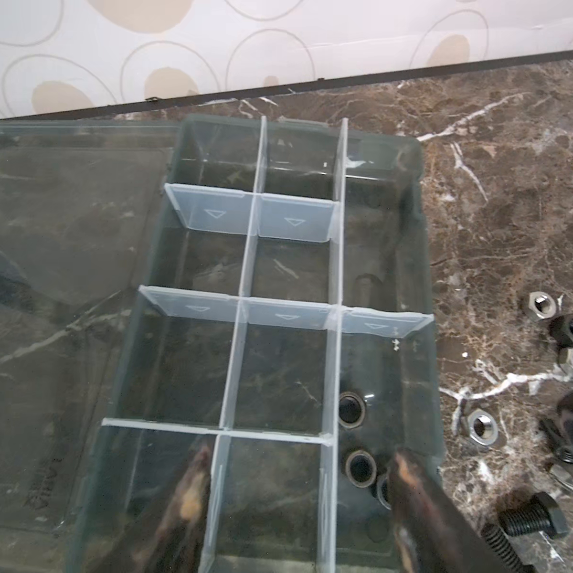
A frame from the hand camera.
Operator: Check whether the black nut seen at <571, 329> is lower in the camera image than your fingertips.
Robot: no
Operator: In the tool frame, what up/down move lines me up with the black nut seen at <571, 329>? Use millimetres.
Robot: 62 millimetres down
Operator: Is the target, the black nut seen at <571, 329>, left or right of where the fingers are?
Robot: right
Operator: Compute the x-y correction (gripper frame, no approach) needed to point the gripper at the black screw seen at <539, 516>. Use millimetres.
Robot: 154 millimetres right; 128 millimetres down
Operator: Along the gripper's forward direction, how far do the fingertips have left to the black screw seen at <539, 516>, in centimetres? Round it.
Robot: 6 centimetres
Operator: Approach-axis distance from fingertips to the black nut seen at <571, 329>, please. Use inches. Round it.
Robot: 6 inches
